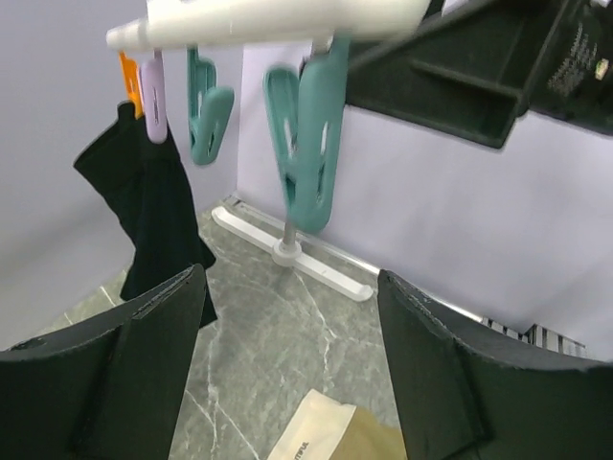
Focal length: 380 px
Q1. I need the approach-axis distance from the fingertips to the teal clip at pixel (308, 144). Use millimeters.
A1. 19 millimeters

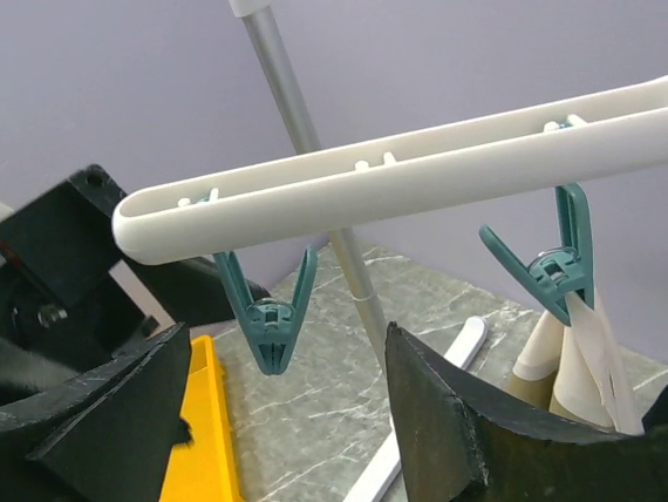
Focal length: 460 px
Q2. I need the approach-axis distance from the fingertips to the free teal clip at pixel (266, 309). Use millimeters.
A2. 18 millimeters

